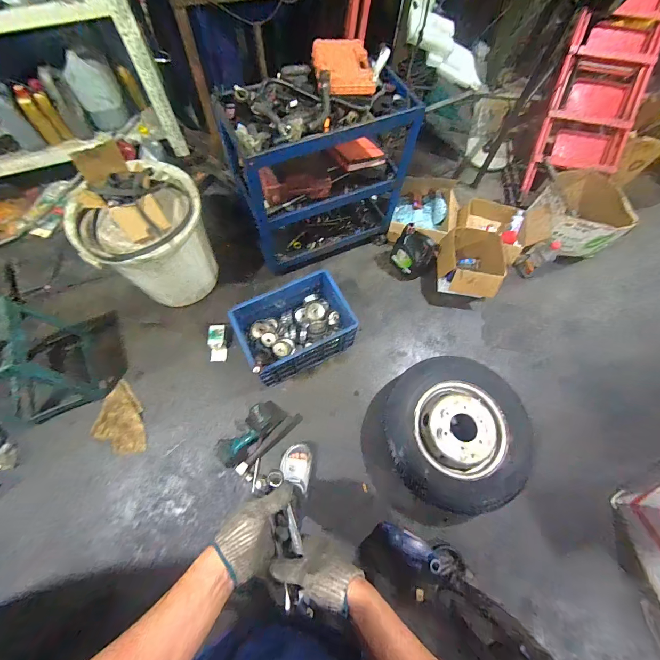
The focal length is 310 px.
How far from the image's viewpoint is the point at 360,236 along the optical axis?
70.71 inches

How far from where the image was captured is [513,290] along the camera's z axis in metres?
1.911

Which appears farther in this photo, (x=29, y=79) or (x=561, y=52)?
(x=561, y=52)

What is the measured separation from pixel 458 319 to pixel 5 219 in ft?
8.602

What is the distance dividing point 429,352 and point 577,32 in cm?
193.0

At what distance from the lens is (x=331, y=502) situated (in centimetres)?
138.8

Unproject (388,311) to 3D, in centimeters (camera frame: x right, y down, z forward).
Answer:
(32.1, -10.0, 170.5)

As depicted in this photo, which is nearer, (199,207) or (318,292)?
(199,207)

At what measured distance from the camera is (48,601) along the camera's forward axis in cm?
120.0

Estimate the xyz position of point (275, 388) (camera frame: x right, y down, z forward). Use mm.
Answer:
(-254, 276, 1469)

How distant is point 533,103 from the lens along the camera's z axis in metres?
2.058

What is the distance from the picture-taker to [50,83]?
60.56 inches

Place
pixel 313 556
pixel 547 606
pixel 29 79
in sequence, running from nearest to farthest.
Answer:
pixel 313 556 → pixel 547 606 → pixel 29 79

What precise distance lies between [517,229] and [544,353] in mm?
726

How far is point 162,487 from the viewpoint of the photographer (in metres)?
1.330

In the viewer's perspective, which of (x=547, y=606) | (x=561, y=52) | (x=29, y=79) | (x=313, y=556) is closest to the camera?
(x=313, y=556)

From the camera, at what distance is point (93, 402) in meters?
1.467

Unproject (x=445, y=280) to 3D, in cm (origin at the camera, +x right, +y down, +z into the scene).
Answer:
(60.6, -25.9, 164.3)

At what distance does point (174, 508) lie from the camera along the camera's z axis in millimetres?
1306

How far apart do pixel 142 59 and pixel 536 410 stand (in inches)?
105.31

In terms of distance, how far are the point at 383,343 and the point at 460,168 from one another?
5.189 ft

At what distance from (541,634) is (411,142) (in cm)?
207.3

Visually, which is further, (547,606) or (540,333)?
(540,333)
